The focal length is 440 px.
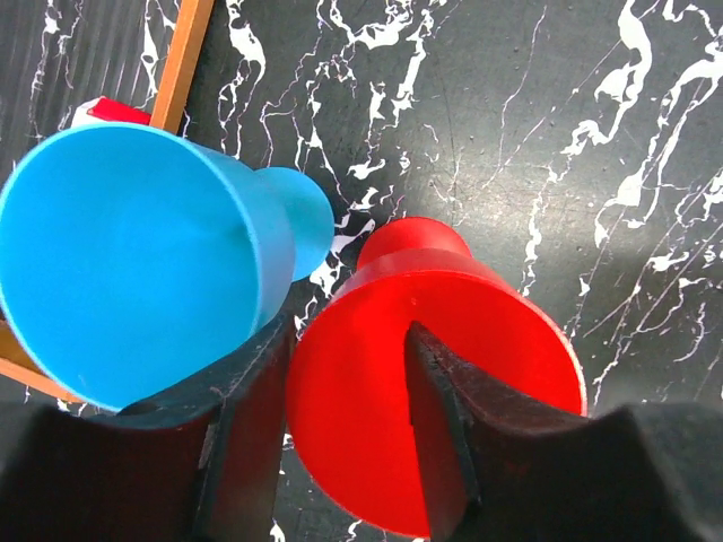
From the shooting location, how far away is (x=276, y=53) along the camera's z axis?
26.5 cm

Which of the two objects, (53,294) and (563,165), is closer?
(53,294)

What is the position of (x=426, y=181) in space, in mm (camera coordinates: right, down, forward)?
(44, -56, 270)

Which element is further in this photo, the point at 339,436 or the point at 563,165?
the point at 563,165

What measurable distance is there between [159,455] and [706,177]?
31.2 cm

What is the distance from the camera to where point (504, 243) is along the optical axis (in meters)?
0.271

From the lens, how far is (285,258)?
0.143 meters

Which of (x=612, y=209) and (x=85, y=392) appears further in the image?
(x=612, y=209)

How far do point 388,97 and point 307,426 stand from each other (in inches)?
8.02

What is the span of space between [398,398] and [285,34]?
22.9 cm

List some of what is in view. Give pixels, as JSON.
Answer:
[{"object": "red wine glass", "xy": [497, 339]}, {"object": "blue glass", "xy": [136, 248]}]

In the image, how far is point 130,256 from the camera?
0.558 feet

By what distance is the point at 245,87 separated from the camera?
0.888ft

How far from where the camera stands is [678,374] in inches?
10.82

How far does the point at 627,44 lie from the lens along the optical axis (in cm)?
24.3

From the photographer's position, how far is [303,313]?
294 millimetres

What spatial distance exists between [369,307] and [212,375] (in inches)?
1.83

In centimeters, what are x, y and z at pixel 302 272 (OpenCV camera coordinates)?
(-3.1, -0.1, 27.1)
